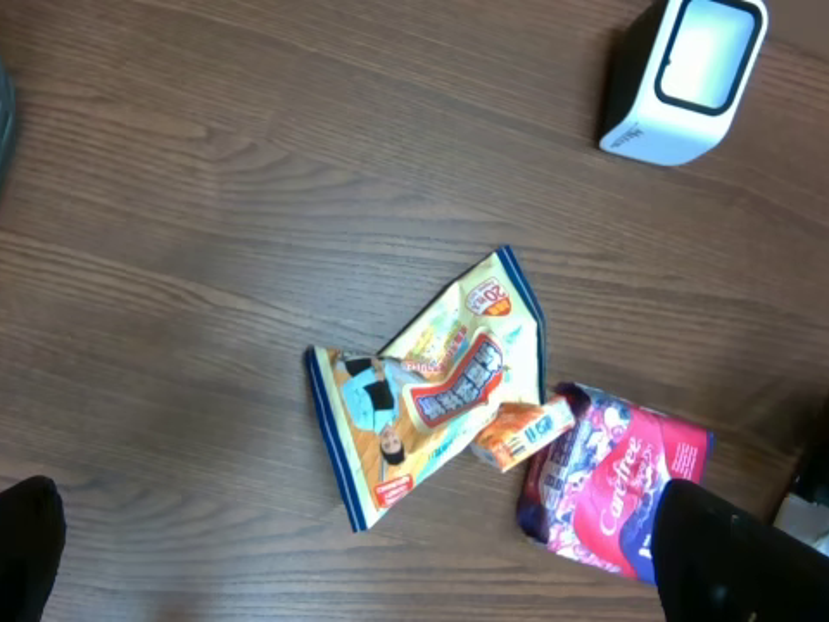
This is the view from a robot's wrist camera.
<question>Sweeping the gripper from the image's left edge toward its right edge, which object does it meet first, the yellow packet at 406,399 or the red-and-purple pack?</question>
<answer>The yellow packet</answer>
<question>If x runs from the photo's left edge rightward, is the yellow packet at 406,399's x minus the red-and-purple pack's x positive?</question>
<answer>No</answer>
